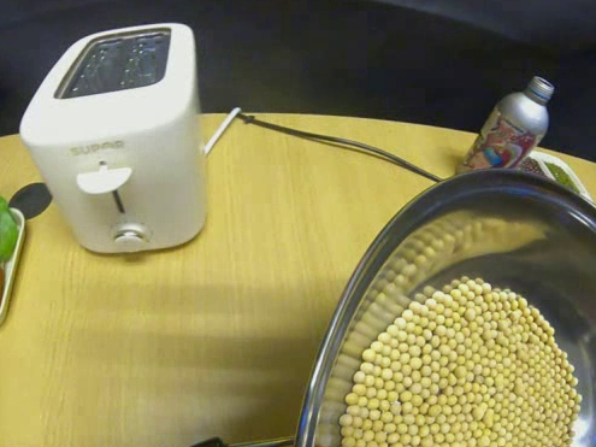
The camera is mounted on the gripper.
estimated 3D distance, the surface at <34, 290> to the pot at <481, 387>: 36.0cm
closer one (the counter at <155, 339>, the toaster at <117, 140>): The toaster
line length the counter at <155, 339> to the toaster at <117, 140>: 17.5cm
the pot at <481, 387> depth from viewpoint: 17.7cm
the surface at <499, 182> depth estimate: 17.3cm
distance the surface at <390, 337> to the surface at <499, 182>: 10.5cm
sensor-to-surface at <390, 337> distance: 18.6cm
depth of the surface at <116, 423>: 22.4cm
